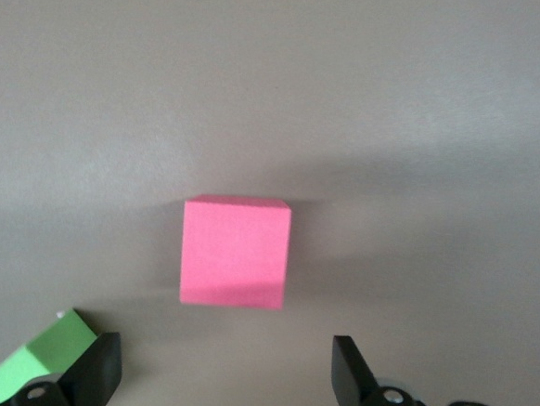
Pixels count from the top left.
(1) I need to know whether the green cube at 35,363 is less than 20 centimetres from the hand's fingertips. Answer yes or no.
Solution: yes
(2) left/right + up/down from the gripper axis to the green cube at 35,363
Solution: 11.9 centimetres left / 3.0 centimetres down
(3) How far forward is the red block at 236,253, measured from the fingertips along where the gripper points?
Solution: 4.6 centimetres
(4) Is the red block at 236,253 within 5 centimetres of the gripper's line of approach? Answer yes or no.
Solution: yes
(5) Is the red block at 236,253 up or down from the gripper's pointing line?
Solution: up
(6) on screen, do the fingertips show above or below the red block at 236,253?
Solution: below
